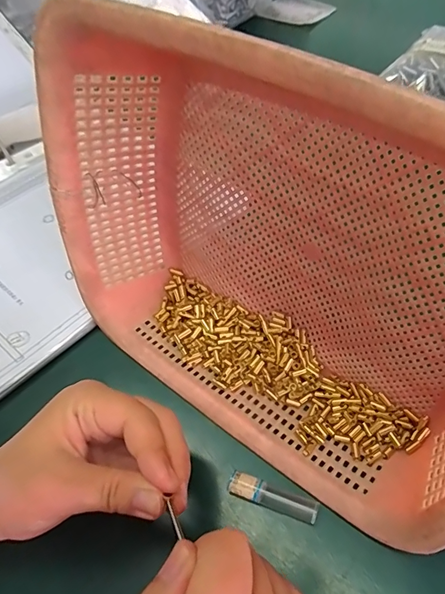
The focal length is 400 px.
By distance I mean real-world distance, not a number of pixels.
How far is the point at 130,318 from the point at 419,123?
0.841 ft

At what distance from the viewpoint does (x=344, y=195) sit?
0.21m

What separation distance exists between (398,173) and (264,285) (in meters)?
0.13

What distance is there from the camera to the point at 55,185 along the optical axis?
269mm

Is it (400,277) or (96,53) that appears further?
(96,53)

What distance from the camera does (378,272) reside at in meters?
0.21

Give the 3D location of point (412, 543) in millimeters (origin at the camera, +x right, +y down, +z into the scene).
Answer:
(100, 130, 187)

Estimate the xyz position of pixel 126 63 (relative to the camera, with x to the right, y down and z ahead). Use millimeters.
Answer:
(-47, -125, 235)

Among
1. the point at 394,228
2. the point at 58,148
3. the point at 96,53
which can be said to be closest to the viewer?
the point at 394,228

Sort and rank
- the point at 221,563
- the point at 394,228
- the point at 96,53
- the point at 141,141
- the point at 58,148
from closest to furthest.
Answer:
the point at 221,563 < the point at 394,228 < the point at 96,53 < the point at 58,148 < the point at 141,141

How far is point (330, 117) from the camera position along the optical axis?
20.0 cm

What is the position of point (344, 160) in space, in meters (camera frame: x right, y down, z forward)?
(0.067, -0.071, 0.205)

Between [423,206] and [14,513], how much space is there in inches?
9.10

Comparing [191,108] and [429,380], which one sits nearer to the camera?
[429,380]

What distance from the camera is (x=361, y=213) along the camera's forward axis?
21.2 cm

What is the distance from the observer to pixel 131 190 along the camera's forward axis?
0.30 meters

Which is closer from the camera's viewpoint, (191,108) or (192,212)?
(191,108)

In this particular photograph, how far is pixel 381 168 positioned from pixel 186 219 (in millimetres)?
155

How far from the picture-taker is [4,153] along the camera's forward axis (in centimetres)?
48.1

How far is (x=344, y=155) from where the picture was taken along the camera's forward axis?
20.4cm

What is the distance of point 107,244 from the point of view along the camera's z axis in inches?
12.01

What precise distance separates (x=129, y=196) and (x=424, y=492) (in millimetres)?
265

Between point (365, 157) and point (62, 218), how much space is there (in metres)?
0.19
